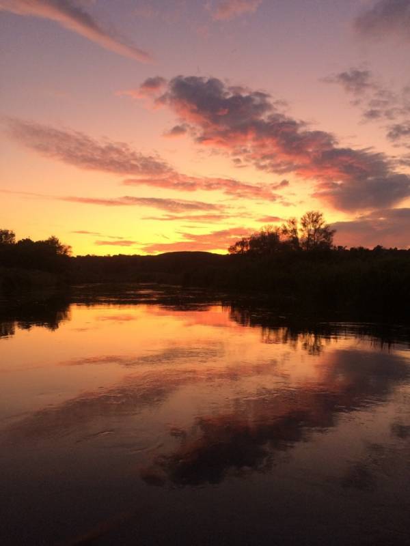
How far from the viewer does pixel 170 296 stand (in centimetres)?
4512

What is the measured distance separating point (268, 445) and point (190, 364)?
5.94 m

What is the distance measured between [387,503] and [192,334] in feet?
44.0

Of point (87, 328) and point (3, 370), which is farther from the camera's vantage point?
point (87, 328)

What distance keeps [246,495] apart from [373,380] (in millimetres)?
6659

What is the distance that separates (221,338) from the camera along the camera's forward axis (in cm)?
1736

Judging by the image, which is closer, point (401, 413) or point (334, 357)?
point (401, 413)

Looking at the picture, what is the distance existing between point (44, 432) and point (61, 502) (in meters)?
2.26

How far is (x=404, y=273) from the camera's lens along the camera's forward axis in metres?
28.7

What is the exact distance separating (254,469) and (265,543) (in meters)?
1.53

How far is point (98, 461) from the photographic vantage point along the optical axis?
6.19 m

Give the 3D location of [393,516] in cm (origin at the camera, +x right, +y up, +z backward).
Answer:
(206, -266, -497)

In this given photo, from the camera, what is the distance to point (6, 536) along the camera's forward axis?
455 centimetres

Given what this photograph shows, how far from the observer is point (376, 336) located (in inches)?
724

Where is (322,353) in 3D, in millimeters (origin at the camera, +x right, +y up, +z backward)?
(3653, -2524, -14242)

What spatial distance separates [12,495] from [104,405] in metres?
3.41

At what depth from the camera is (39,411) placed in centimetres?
827

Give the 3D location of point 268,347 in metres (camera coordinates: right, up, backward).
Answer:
(2.10, -2.49, -15.20)

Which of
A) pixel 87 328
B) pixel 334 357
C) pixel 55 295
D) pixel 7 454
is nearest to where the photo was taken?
pixel 7 454

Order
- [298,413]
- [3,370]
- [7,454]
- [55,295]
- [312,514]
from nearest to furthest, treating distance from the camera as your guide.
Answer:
1. [312,514]
2. [7,454]
3. [298,413]
4. [3,370]
5. [55,295]

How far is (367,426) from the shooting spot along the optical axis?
25.3 ft

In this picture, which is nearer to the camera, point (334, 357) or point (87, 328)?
point (334, 357)

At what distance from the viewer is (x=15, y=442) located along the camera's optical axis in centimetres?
678
